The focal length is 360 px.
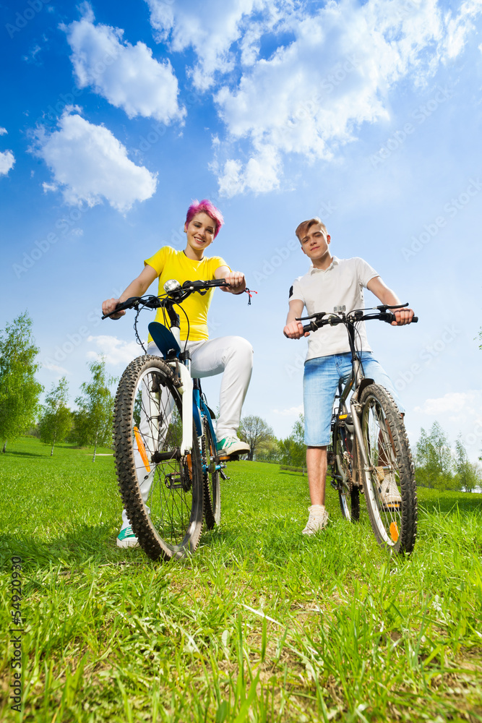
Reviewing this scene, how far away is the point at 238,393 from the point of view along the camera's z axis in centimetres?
321

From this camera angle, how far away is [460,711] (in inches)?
40.8

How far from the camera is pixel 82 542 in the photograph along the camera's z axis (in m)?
2.77

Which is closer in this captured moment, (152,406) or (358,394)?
(152,406)

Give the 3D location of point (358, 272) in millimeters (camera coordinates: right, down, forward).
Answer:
(1317, -998, 4012)

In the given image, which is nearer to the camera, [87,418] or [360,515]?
[360,515]

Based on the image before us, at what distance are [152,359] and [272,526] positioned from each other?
2174mm

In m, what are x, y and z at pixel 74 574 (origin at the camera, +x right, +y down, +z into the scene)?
(-0.98, 1.25, 2.10)

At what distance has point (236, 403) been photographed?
10.5 feet

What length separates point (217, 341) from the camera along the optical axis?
132 inches

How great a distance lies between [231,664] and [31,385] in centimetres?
3905

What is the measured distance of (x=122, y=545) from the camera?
8.91ft

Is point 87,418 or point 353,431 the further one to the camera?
point 87,418

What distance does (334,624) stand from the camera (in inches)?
57.2

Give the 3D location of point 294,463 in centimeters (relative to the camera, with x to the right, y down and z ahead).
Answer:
(933, 1771, 6259)

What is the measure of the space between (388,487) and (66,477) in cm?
1310

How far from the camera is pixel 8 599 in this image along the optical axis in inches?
65.4

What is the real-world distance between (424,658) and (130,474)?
154 cm

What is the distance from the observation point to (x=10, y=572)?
2021mm

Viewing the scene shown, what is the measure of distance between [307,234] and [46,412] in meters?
49.1

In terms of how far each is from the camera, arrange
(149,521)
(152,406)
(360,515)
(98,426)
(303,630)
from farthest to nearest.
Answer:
(98,426) → (360,515) → (152,406) → (149,521) → (303,630)

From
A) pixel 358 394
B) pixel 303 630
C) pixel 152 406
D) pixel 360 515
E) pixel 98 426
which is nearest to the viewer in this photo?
pixel 303 630

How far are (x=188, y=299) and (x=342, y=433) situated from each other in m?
2.14
